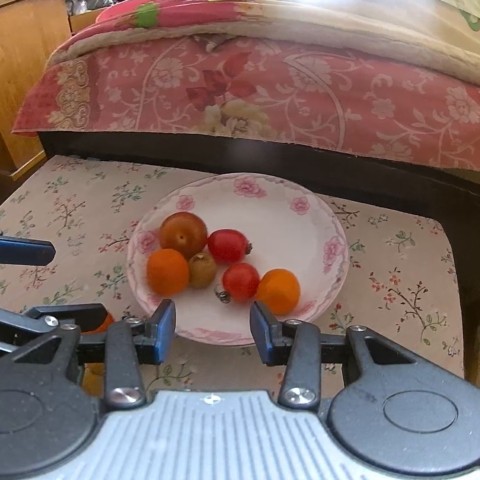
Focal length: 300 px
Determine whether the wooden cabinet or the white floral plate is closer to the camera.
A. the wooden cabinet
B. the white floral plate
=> B
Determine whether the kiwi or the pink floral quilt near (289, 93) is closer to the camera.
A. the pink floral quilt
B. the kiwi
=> B
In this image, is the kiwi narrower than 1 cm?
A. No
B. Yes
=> A
